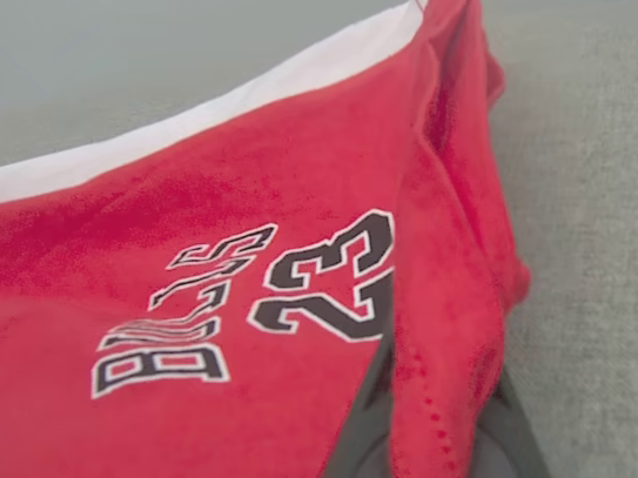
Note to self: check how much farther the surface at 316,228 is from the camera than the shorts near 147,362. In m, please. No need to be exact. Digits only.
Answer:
0.03
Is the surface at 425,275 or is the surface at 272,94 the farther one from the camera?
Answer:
surface at 272,94
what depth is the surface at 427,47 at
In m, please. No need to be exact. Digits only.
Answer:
0.14
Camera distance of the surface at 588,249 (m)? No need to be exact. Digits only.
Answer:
0.12
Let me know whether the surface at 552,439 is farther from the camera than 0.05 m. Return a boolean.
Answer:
true
